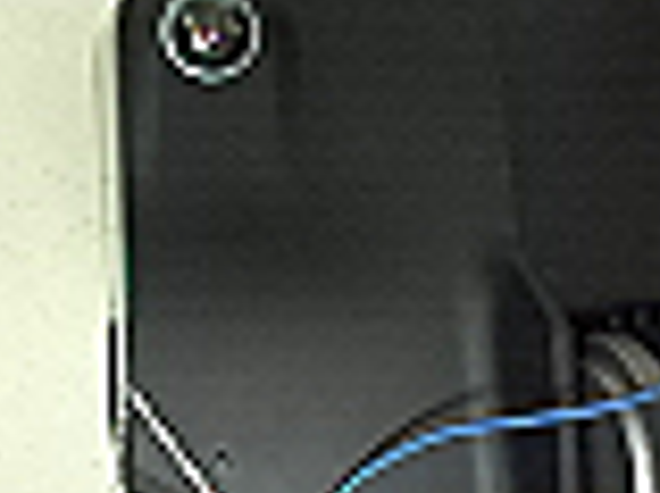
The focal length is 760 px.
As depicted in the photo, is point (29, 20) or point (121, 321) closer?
point (121, 321)

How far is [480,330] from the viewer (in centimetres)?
41.5

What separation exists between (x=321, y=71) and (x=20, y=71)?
1.227ft

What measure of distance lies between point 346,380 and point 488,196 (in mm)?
133

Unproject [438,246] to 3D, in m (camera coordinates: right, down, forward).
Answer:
(0.062, 0.000, 0.425)

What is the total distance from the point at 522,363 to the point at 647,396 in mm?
76

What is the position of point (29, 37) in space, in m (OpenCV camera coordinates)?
(-0.265, -0.186, 0.692)

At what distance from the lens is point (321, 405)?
405 mm

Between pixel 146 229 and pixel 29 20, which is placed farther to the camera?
pixel 29 20

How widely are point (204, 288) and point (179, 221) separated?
39mm

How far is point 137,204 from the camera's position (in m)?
0.414

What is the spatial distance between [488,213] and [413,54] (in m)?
0.104

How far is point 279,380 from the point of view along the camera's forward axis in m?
0.407

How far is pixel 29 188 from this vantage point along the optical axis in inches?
27.19

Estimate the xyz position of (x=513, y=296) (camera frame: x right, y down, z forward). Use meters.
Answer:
(0.103, 0.028, 0.418)

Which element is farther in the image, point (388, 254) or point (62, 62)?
point (62, 62)

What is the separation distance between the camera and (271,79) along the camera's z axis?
431 mm

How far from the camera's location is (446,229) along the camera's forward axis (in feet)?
1.404

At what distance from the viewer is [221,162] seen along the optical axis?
1.384 feet

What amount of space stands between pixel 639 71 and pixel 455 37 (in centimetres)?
15.2

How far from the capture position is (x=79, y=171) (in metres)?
0.697
